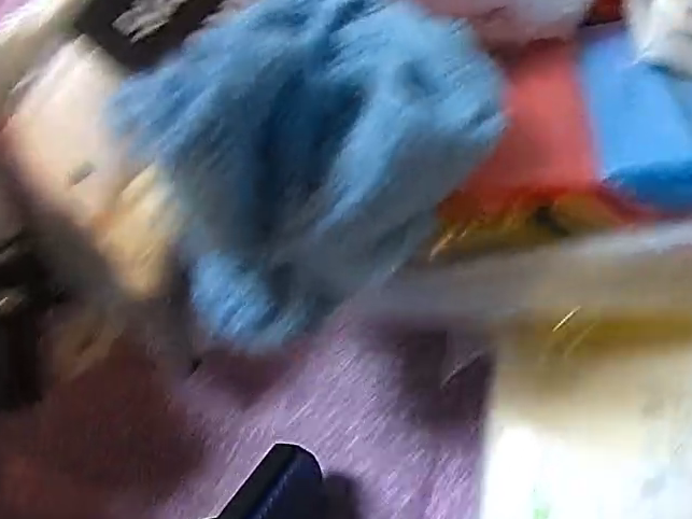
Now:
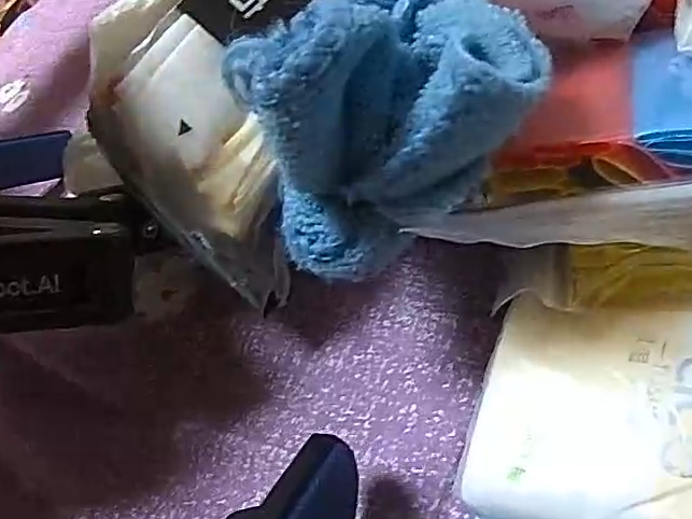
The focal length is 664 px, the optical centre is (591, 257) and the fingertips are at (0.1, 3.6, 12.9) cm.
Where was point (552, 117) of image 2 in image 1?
[504, 154]
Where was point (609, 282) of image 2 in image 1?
[580, 325]
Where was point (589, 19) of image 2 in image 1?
[529, 19]
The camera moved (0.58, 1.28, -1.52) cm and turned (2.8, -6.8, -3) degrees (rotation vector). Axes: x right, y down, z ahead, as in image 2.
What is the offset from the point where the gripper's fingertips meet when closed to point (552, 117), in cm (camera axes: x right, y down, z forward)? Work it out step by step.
In image 1: (504, 154)
Lens distortion: small
Without the rotation = (504, 154) rotated by (-2.8, 6.8, 3) degrees = (588, 185)
Parallax in y = 185 - 117 = 68 px
Pixels from centre = 185 - 257 = -72 px
Depth = (focal length × move down - pixels from centre × move ahead) / parallax = (664 × 1.28 - (-72) × (-1.52)) / 68 = (849.92 - 109.44) / 68 = 740.48 / 68 = 10.9 cm
Right of the camera = (x - centre x) × depth / focal length = (552 - 591) × 10.9 / 664 = -0.6 cm
Down from the camera = (y - centre y) × depth / focal length = (117 - 257) × 10.9 / 664 = -2.3 cm
Offset = (right, down, depth) - fingertips = (-0.6, -2.3, 10.9) - (0.1, 3.6, 12.9) = (-0.7, -5.9, -2.0) cm
Between the fingers? no
